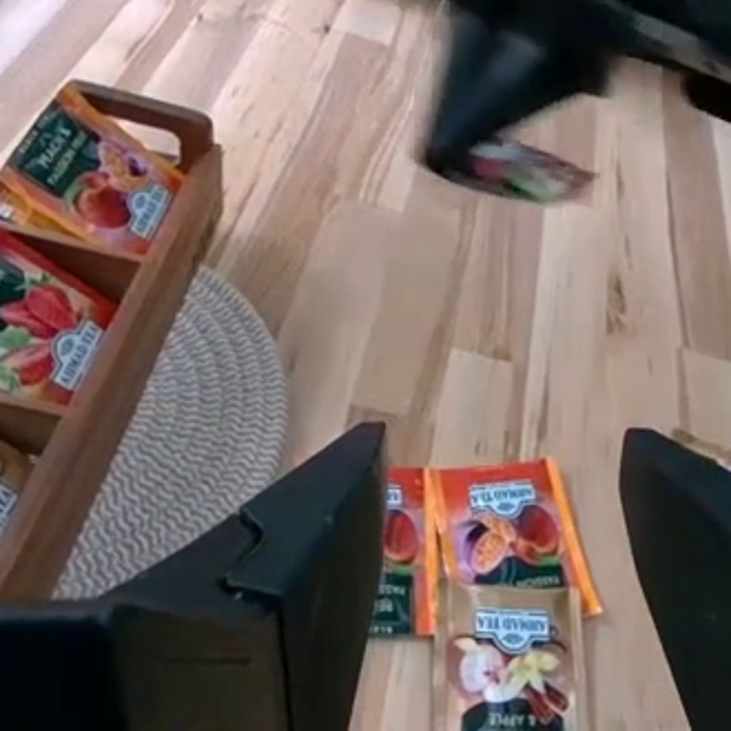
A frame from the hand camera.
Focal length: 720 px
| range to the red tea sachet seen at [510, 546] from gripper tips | 228 mm |
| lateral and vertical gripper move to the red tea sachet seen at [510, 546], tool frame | right by 15 mm and down by 144 mm |
